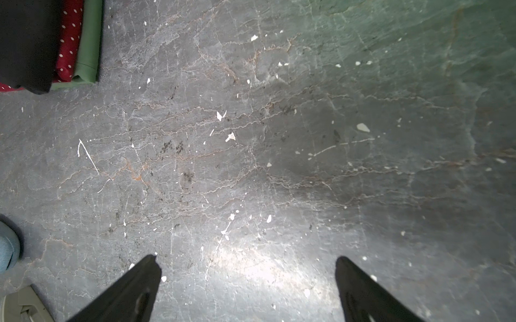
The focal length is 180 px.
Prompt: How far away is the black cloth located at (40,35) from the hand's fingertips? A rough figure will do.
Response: 13 inches

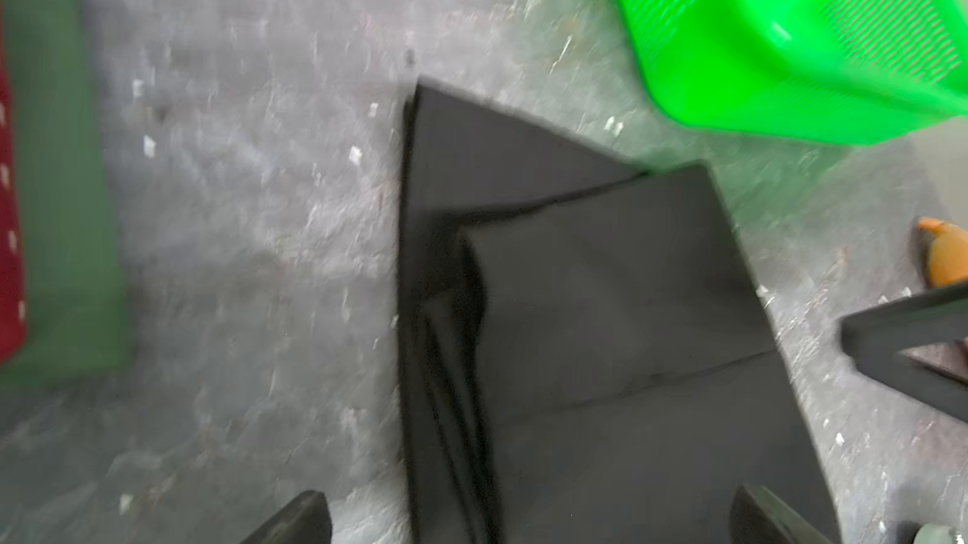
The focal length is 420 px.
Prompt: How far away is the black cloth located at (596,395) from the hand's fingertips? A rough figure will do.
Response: 4 inches

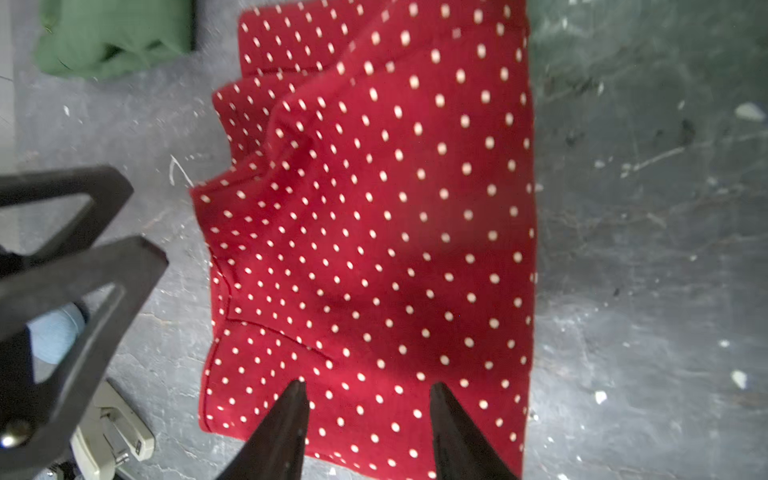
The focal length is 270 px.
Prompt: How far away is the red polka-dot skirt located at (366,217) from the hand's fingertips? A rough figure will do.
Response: 3 inches

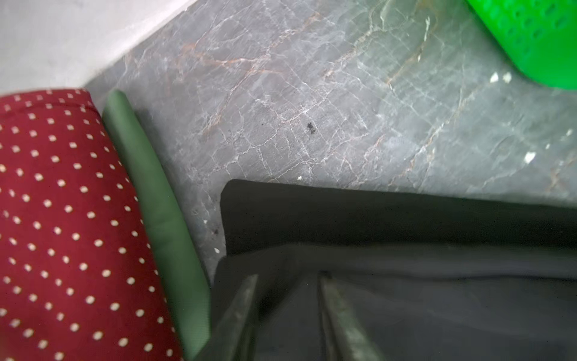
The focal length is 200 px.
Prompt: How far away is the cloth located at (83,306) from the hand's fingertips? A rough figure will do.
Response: 4 inches

